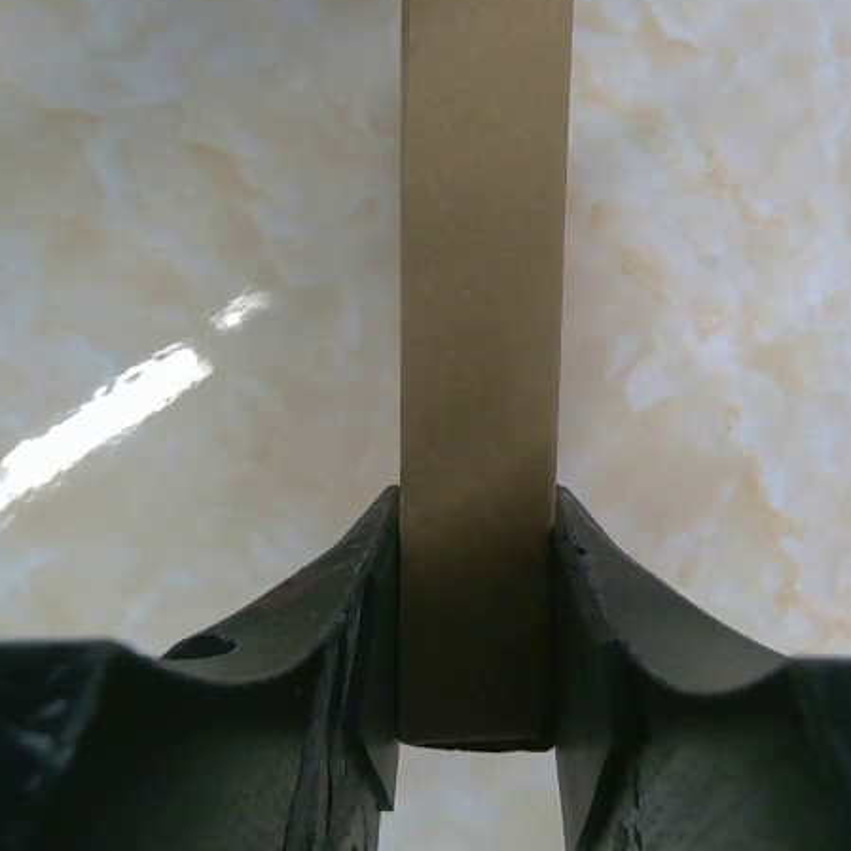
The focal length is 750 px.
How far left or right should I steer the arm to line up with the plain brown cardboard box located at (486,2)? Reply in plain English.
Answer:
Something like 0.002 m right.
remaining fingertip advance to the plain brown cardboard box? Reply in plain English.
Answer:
Looks like 0.032 m.
